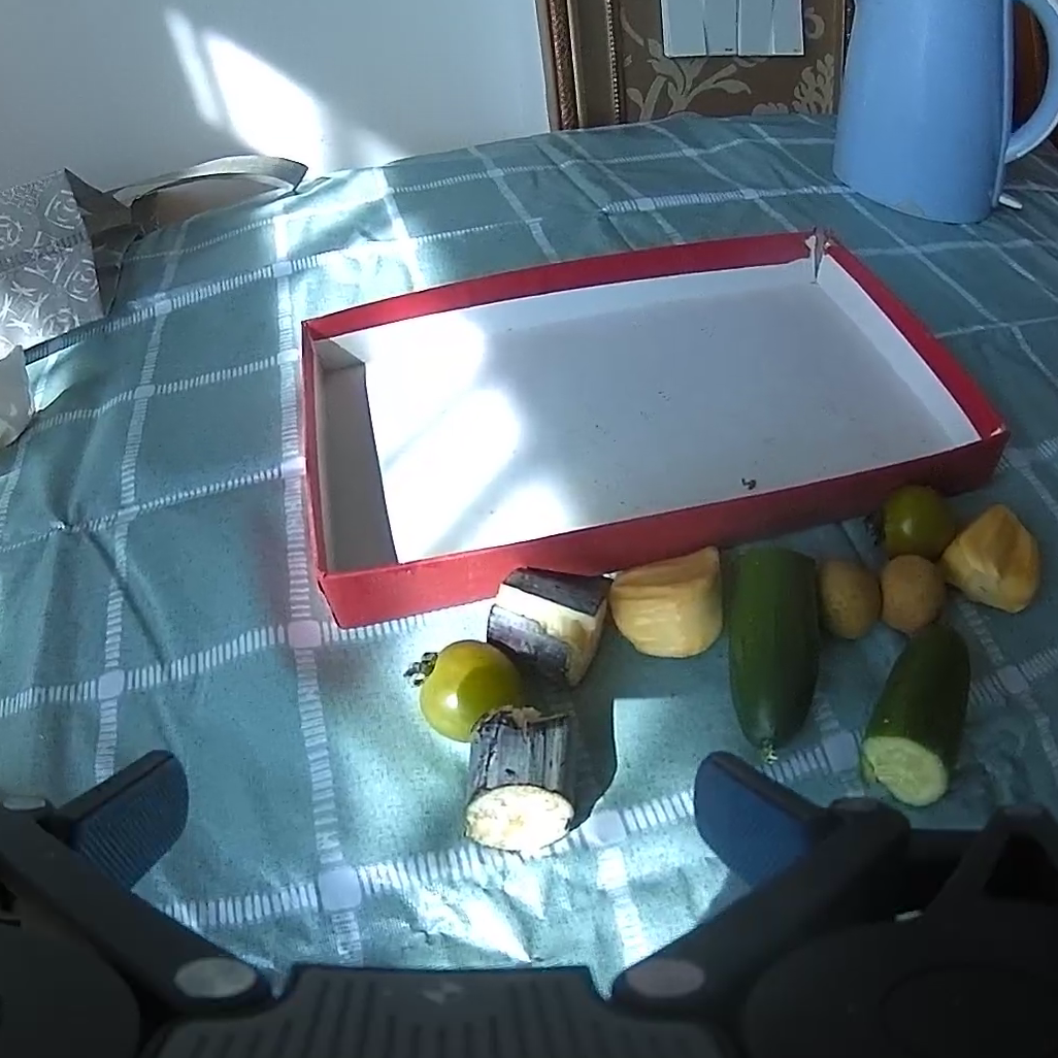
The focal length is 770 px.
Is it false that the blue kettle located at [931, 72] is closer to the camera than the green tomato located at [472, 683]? Yes
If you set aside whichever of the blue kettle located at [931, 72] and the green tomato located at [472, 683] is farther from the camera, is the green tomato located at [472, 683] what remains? Yes
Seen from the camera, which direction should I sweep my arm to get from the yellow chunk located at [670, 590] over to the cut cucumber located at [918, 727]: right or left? Right
